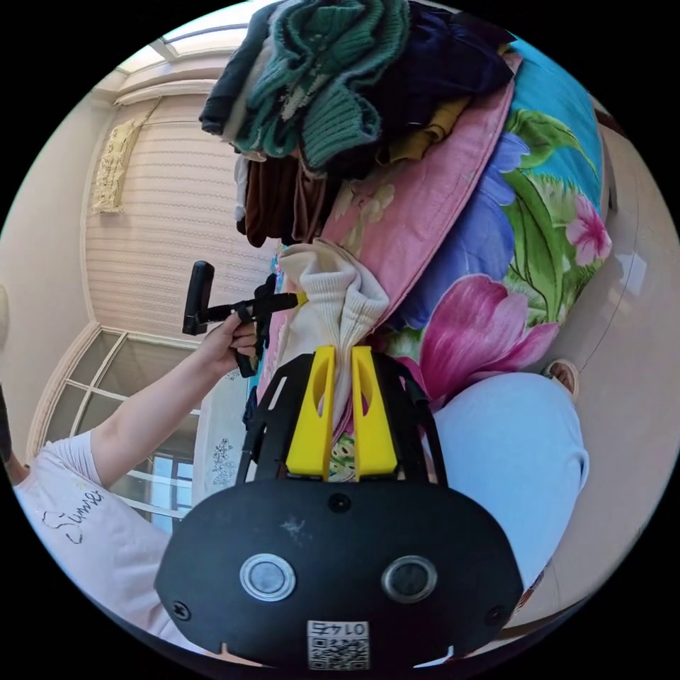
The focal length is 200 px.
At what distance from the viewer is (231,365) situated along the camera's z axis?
306mm

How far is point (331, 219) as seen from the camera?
309mm

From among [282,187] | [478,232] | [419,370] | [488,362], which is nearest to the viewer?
[478,232]

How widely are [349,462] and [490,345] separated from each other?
0.224m

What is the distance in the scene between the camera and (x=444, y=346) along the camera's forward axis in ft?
0.404

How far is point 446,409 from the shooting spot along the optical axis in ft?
0.436

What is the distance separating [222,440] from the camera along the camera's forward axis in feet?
3.966

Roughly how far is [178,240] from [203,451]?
1.671m

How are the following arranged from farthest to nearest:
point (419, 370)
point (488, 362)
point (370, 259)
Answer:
point (370, 259), point (419, 370), point (488, 362)

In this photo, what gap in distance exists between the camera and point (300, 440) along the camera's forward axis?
6.7 centimetres

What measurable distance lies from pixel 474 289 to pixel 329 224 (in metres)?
0.295

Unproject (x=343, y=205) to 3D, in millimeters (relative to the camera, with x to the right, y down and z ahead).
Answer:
(6, -220, 264)

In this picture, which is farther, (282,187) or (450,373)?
(282,187)

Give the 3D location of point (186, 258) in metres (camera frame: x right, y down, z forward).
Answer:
(-1.331, -0.768, 1.324)

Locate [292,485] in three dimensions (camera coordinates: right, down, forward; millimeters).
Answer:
(-13, 39, 47)

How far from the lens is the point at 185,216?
109.4 centimetres

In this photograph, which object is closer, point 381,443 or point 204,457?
point 381,443

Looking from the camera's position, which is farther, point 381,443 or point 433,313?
point 433,313

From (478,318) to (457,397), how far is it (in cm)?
6.1

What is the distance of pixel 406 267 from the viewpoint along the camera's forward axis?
13.3 centimetres

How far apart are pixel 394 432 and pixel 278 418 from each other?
0.148ft

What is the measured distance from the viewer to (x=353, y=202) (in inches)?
9.44

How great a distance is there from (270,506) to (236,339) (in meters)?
0.296
